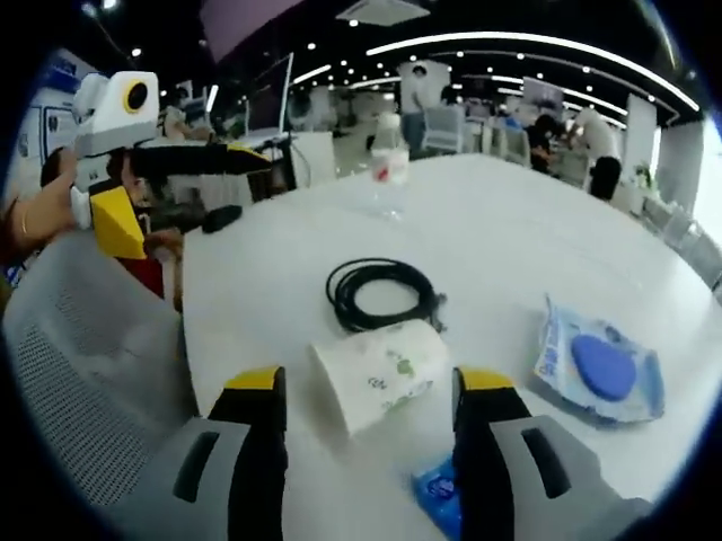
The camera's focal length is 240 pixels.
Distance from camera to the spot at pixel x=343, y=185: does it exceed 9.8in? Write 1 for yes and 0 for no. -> 1
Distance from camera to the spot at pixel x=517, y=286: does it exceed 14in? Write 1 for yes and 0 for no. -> 0
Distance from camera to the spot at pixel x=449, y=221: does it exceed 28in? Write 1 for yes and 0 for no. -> 0
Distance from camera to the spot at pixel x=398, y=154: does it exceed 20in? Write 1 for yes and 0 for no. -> 0
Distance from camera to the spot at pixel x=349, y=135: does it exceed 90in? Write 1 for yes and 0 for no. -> 1
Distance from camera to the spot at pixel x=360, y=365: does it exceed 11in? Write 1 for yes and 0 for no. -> 0
